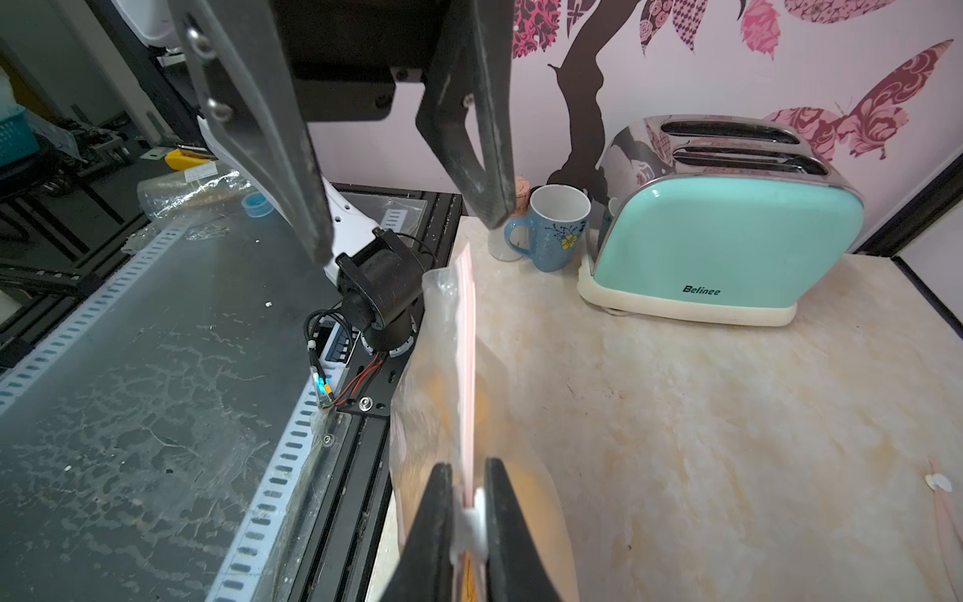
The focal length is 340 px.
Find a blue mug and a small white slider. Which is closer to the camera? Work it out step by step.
Blue mug: at (554, 230), depth ≈ 45.3 cm
Small white slider: at (472, 515), depth ≈ 8.1 cm
Comparison: 8.1 < 45.3
Closer: small white slider
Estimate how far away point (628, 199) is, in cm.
37.9
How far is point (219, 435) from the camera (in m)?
0.37
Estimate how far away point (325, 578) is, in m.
0.30
